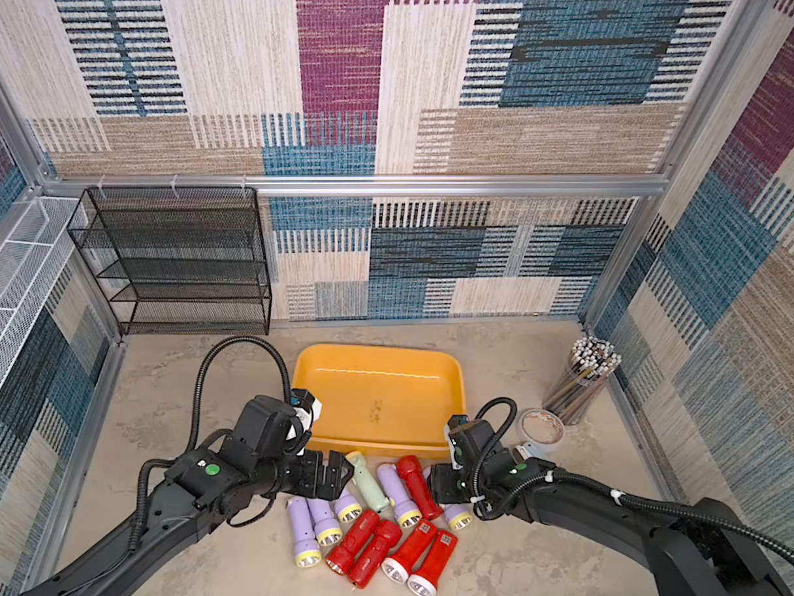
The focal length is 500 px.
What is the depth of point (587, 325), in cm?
125.2
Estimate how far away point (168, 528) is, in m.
0.493
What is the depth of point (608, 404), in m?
1.076
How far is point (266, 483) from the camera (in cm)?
62.8
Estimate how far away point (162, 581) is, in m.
0.850
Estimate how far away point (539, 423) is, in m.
1.034
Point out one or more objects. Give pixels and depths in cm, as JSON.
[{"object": "cup of pencils", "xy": [592, 359], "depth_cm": 90.2}, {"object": "red flashlight", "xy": [422, 582], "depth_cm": 80.0}, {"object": "red flashlight", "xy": [341, 559], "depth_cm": 83.1}]
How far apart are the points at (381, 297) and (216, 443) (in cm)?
71.7
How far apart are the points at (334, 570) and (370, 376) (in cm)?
43.6
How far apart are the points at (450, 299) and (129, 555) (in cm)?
96.2
